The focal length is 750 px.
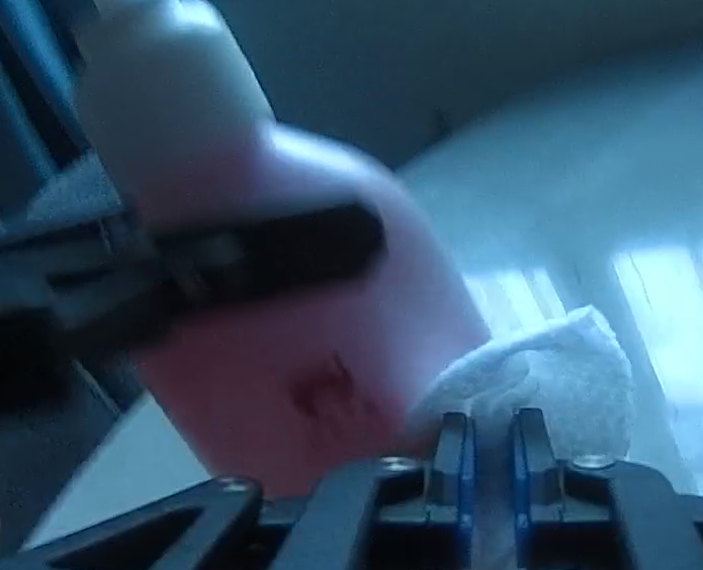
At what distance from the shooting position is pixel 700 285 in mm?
332

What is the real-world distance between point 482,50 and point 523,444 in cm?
80.1

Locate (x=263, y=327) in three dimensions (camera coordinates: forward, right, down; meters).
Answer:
(0.188, -0.022, 0.011)

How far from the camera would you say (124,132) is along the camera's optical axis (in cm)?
19.0

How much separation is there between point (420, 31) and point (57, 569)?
881 millimetres

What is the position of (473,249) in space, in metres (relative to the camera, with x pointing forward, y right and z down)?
(0.498, 0.081, -0.024)

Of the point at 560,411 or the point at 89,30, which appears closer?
the point at 560,411

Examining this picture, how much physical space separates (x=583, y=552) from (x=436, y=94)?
876mm

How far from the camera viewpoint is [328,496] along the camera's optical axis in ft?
0.301

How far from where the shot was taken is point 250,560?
0.086m

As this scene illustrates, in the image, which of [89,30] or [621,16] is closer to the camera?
[89,30]

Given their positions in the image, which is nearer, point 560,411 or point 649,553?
point 649,553

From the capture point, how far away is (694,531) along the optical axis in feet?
0.242

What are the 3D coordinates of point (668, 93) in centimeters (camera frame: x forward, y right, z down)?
(56.2, 25.4, -15.8)

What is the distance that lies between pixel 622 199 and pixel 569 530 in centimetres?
39.5

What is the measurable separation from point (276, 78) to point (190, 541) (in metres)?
1.031

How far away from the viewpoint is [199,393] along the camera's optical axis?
197mm

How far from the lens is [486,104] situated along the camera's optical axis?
0.886 meters

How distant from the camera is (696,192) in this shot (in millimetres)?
405

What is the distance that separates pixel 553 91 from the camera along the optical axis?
724mm

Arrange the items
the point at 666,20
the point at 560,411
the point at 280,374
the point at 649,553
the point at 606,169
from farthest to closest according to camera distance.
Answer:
the point at 666,20 → the point at 606,169 → the point at 280,374 → the point at 560,411 → the point at 649,553

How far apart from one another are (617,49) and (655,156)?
0.333 m

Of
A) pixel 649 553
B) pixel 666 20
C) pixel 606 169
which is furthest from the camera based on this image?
pixel 666 20
